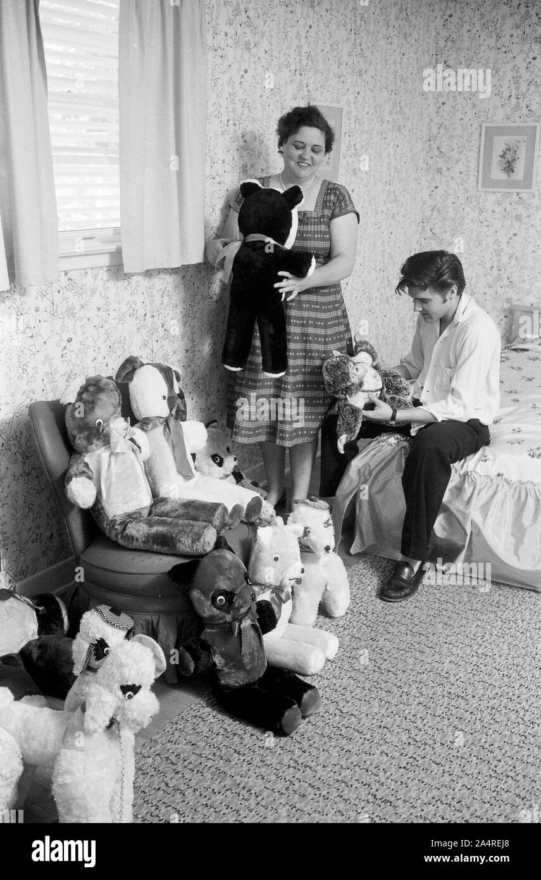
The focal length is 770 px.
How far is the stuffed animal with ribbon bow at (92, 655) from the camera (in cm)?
166.1
